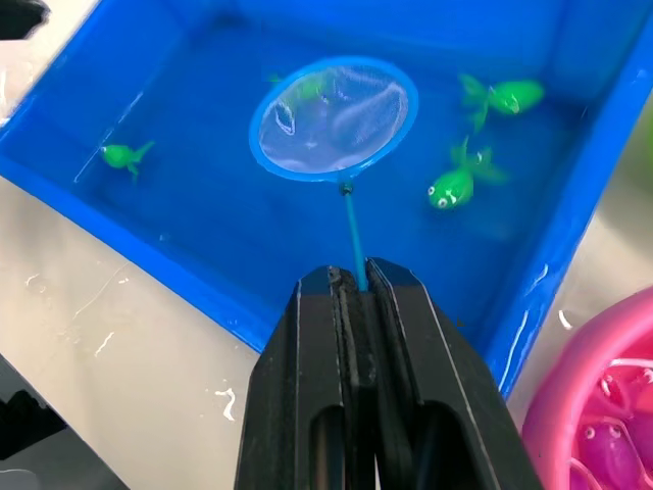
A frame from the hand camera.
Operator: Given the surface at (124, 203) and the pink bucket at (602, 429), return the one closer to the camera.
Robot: The pink bucket at (602, 429)
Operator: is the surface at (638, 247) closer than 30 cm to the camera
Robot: Yes
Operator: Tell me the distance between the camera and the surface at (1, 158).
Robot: 23.0 cm
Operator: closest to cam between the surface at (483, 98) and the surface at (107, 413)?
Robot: The surface at (483, 98)
